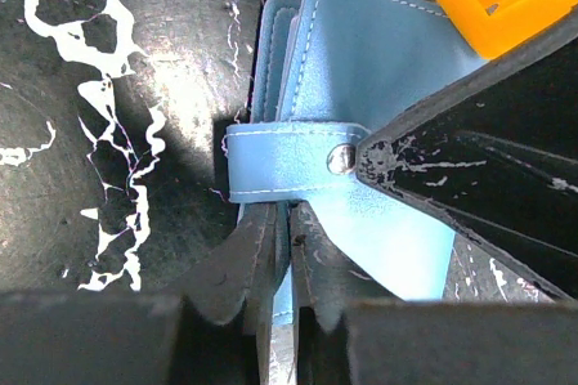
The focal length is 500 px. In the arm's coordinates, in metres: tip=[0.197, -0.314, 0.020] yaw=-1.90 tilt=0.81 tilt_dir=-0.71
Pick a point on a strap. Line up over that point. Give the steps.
Strap: pixel (278, 160)
Where the gripper would land: (281, 211)
Offset right in the image ≈ -0.005 m
Offset up in the image ≈ 0.016 m
Image right, in the arm's axes = (cos(yaw), sin(yaw)) = (cos(-1.90), sin(-1.90)) = (-0.323, -0.946)
Image up, in the arm's axes = (-sin(yaw), cos(yaw)) = (0.946, -0.323)
Move = offset right · image right + offset up · image up = -0.005 · (-0.323, -0.946) + 0.016 · (0.946, -0.323) = (0.017, 0.000) m
Target = tip + move = (0.197, -0.314) + (0.017, 0.000) = (0.214, -0.314) m
Length of the move = √(0.017² + 0.000²) = 0.017 m
Lined up already (within 0.02 m)? 0.017 < 0.02, so yes
